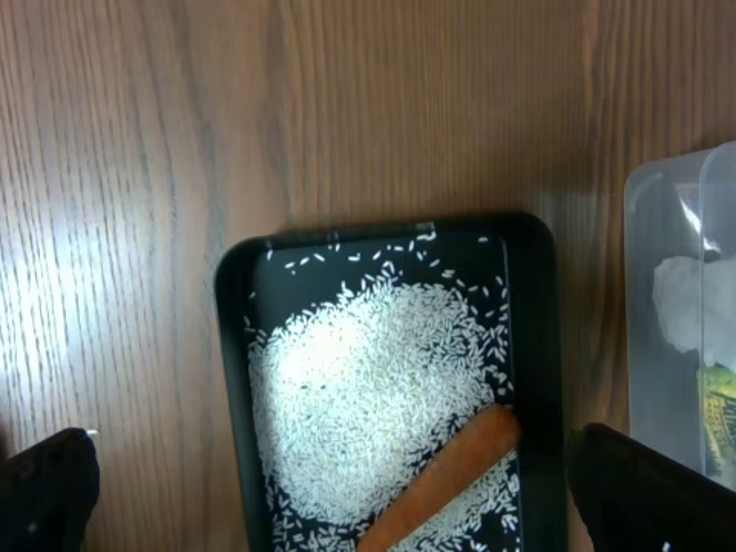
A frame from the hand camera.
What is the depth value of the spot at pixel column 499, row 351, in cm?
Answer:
~32.6 cm
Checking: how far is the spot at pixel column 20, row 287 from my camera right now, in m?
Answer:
~0.270 m
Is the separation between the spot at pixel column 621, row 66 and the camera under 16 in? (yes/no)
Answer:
Yes
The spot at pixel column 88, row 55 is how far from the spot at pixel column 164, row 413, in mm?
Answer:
~211 mm
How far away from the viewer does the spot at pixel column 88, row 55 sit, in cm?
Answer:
~26.4 cm
